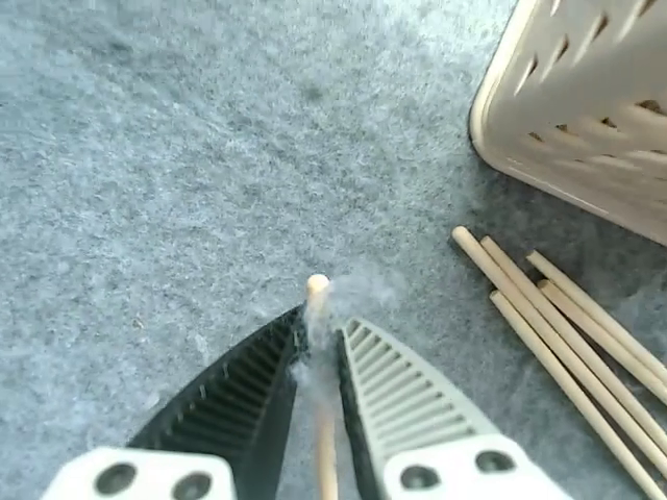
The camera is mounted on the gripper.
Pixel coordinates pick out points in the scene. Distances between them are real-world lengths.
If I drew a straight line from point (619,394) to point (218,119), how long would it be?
7.5 inches.
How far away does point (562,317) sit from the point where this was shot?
7.2 inches.
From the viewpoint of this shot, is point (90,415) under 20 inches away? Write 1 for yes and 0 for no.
1
